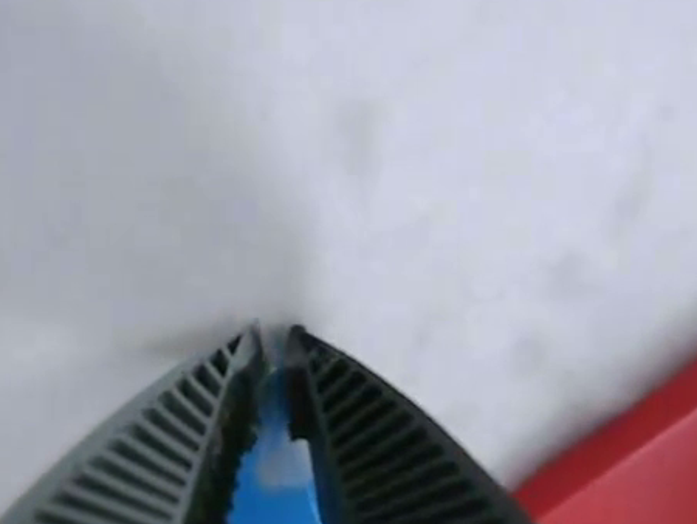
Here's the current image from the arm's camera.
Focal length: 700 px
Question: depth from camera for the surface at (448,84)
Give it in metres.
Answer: 0.107 metres

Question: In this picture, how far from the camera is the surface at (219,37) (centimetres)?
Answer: 10.1 centimetres

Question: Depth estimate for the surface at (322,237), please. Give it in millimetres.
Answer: 114 millimetres

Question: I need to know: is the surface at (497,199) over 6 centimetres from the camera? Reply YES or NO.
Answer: YES

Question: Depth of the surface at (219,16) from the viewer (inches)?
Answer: 3.9 inches

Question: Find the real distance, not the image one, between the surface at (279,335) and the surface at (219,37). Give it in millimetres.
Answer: 50 millimetres

